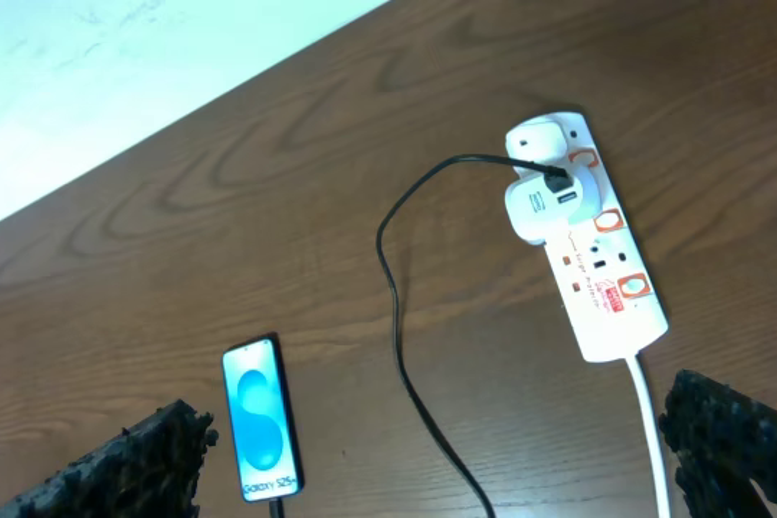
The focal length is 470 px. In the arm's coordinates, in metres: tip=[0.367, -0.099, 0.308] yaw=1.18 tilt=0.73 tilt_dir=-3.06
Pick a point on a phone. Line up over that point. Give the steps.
Phone: at (253, 369)
Where the gripper would land: (561, 375)
Error right in the image ~ -0.313 m
Error up in the image ~ 0.000 m
Image right, in the arm's axes = (cos(yaw), sin(yaw)) = (cos(1.18), sin(1.18)) = (0.381, 0.925)
Image up, in the arm's axes = (-sin(yaw), cos(yaw)) = (-0.925, 0.381)
Move = error right * image right + error up * image up = -0.313 * (0.381, 0.925) + 0.000 * (-0.925, 0.381) = (-0.119, -0.290) m
Goal = tip + move = (0.367, -0.099) + (-0.119, -0.290) = (0.248, -0.389) m
Distance to move = sqrt((-0.119)**2 + (-0.290)**2) = 0.313 m
Lined up already (within 0.02 m)? 0.313 >= 0.02, so no
